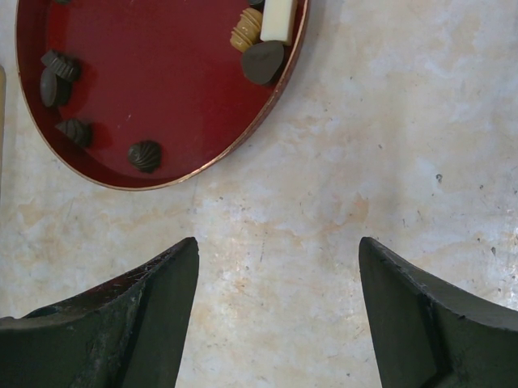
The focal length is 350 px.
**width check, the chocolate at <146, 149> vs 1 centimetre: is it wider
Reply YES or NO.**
YES.

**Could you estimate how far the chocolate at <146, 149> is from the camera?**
29.7 centimetres.

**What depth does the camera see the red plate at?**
30.6 centimetres.

